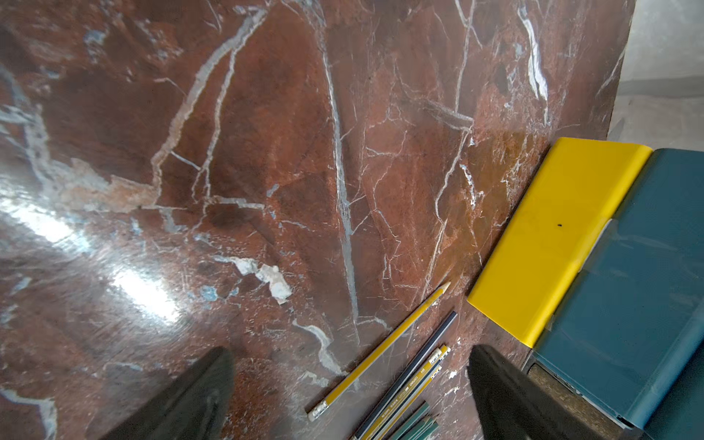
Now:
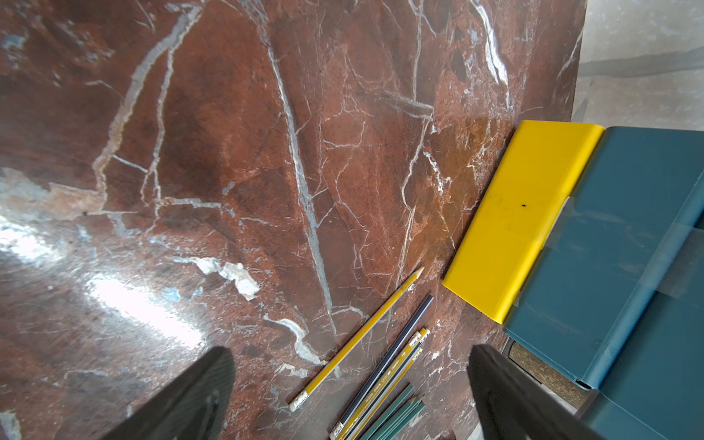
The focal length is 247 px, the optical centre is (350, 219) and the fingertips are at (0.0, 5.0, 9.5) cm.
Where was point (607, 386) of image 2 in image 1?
[654, 427]
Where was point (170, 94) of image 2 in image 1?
[229, 95]
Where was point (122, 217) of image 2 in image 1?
[172, 213]
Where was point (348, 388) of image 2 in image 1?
[365, 402]
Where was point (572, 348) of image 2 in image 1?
[614, 381]
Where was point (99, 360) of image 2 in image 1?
[136, 354]
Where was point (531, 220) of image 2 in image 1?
[567, 240]
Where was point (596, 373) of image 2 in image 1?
[641, 411]
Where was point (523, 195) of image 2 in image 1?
[560, 214]
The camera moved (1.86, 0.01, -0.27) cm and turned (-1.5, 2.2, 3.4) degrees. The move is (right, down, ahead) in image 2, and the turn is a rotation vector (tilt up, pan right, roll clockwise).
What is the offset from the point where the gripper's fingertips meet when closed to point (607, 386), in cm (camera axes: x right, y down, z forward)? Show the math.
Same point in image 1: (654, 427)
Lens distortion: small
Corrected for the turn = (654, 427) rotated by (1.5, -2.2, -3.4) degrees = (636, 391)
Parallax in x = 636 − 607 = 29 px
Pixels from centre = 636 − 350 = 286 px
Depth = (focal length × move right − pixels from centre × move ahead) ÷ parallax = (247 × 1.86 − 286 × (-0.27)) ÷ 29 = (459.42 − (-77.22)) ÷ 29 = 536.64 ÷ 29 = 18.5 cm
Right of the camera ≈ 19.3 cm
Down from the camera ≈ 11.8 cm
From the fingertips = (right, down, depth) − fingertips = (19.3, 11.8, 18.5) − (0.0, 5.0, 9.5) = (19.3, 6.8, 9.0) cm
Is that point where the fingertips would close? no
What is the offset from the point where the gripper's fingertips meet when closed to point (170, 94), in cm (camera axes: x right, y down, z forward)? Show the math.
Same point in image 1: (229, 95)
Lens distortion: small
Corrected for the turn = (229, 95) rotated by (1.5, -2.2, -3.4) degrees = (208, 92)
Parallax in x = 208 − 170 = 38 px
Pixels from centre = 208 − 350 = -142 px
Depth = (focal length × move right − pixels from centre × move ahead) ÷ parallax = (247 × 1.86 − (-142) × (-0.27)) ÷ 38 = (459.42 − 38.34) ÷ 38 = 421.08 ÷ 38 = 11.1 cm
Right of the camera ≈ -8.1 cm
Down from the camera ≈ -5.3 cm
From the fingertips = (right, down, depth) − fingertips = (-8.1, -5.3, 11.1) − (0.0, 5.0, 9.5) = (-8.1, -10.3, 1.6) cm
Is that point where the fingertips would close? no
